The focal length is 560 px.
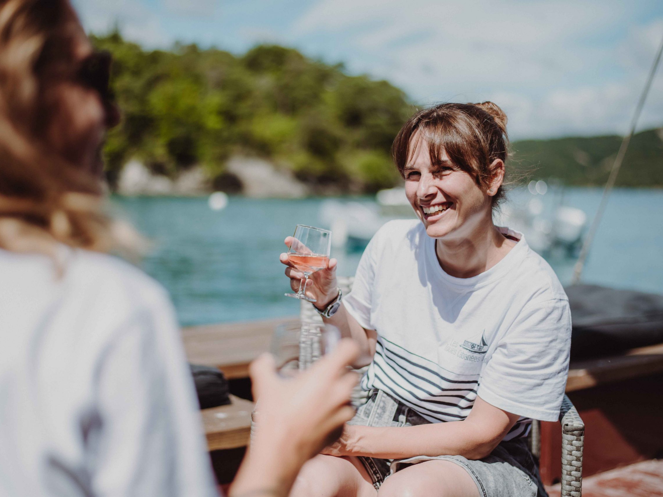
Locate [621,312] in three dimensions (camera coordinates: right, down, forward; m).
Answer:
(1.61, 0.36, 3.14)

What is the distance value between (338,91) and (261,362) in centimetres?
7308

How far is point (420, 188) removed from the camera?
1.93m

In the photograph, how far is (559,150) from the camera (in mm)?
5864

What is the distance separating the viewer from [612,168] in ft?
13.2

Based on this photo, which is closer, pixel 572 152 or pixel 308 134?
pixel 572 152

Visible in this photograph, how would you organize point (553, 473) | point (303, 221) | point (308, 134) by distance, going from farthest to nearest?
point (308, 134), point (303, 221), point (553, 473)

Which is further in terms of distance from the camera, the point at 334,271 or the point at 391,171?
the point at 391,171

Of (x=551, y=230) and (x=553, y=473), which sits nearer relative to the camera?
(x=553, y=473)

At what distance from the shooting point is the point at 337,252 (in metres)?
23.3

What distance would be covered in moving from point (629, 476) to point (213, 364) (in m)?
2.23

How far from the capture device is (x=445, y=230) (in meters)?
1.90

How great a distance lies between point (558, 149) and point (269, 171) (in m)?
56.8

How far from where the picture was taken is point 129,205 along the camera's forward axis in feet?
130

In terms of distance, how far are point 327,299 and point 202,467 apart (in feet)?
4.68

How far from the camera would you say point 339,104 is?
229 ft

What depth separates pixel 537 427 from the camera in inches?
97.5

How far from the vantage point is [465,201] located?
1.89 m

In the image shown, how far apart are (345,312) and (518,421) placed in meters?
0.72

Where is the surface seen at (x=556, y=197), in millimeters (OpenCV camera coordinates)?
(9292, -2116, 23278)

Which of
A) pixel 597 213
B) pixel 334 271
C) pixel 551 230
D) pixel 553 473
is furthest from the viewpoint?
pixel 551 230

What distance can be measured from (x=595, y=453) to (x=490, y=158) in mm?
1884

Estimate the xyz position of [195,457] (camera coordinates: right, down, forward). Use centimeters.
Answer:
(-16, 25, 67)
